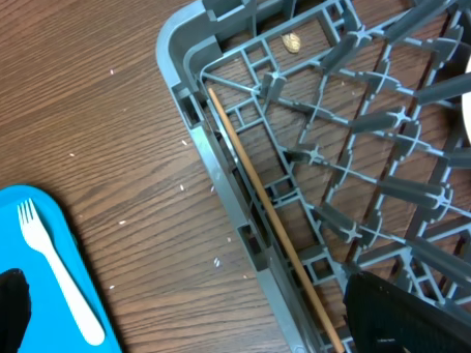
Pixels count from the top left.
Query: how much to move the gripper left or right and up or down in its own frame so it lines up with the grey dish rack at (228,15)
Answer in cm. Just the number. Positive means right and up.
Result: 2.6, 7.0
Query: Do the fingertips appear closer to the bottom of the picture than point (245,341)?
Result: no
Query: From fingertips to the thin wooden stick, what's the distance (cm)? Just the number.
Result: 20.3
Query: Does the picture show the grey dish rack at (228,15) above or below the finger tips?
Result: above
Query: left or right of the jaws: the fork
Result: left
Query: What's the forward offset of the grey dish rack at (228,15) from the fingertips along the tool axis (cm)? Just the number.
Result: 17.0
